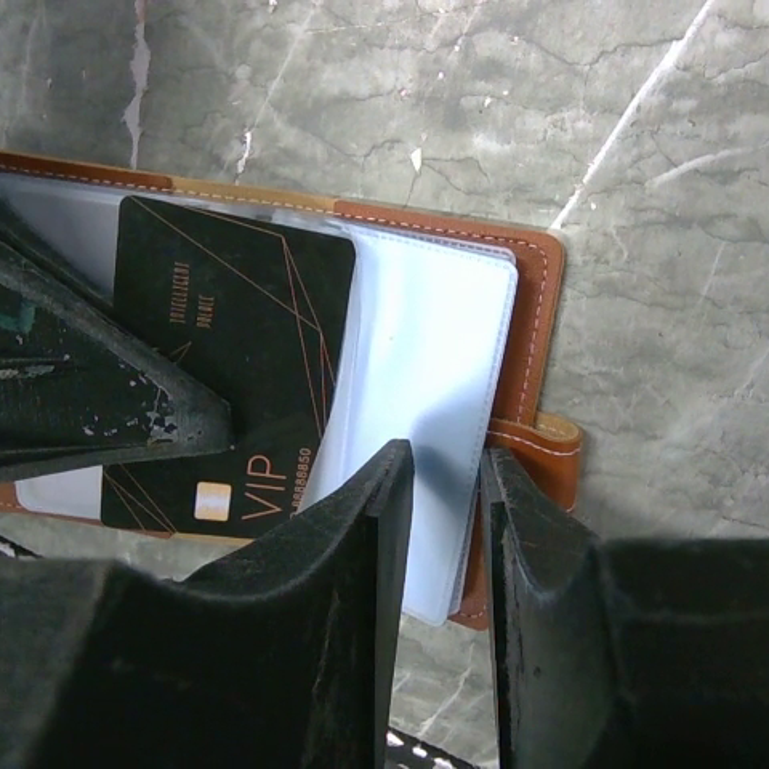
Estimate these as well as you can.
The distance separating the dark credit card at <239, 297> from the fingertips is 6.5cm.
Measured from the fingertips, the wallet at <545, 441> is 2.1cm away.
